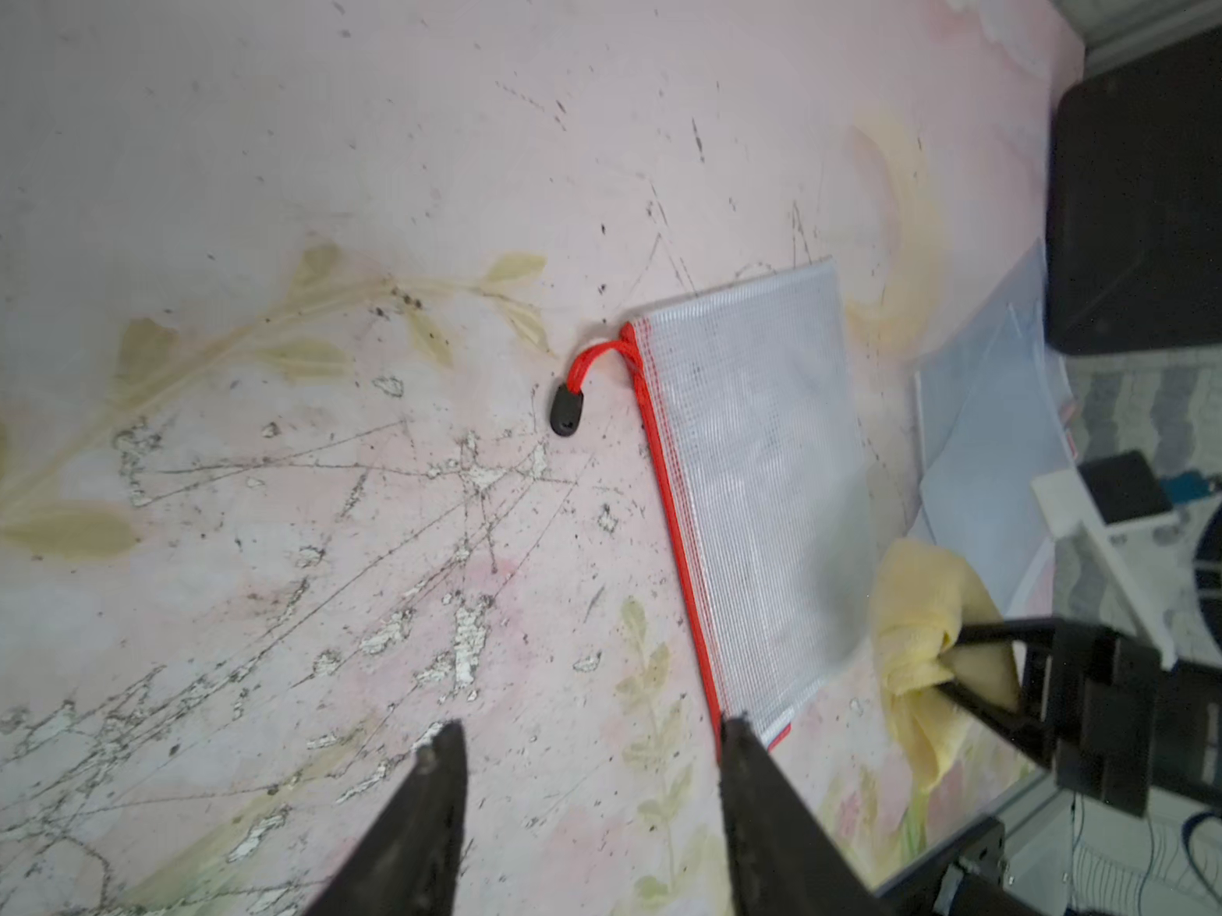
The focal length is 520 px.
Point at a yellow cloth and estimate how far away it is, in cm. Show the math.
Pixel: (929, 595)
Edges: (878, 672), (1007, 645)
Apparent size = sqrt((1007 - 878)^2 + (672 - 645)^2) = 132 px
Real size ≈ 6.7 cm
Distance = focal length * real size / apparent size = 520 * 6.7 / 132 = 26.4 cm
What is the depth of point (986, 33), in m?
0.418
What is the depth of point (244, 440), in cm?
16.9
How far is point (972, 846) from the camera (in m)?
0.436
